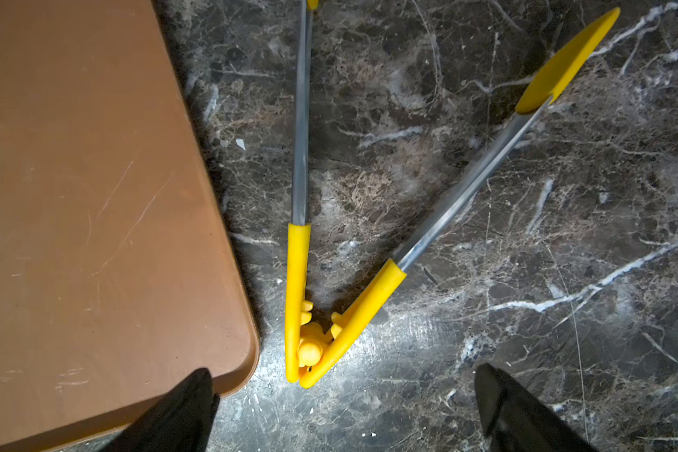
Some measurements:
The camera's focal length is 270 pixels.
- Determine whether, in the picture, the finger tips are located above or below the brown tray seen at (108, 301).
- Below.
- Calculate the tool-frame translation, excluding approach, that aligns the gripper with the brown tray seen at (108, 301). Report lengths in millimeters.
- 170 mm left, 42 mm down.
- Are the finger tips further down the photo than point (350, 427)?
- No.
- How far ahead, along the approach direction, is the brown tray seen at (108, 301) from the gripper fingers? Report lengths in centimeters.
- Approx. 8.5 cm.
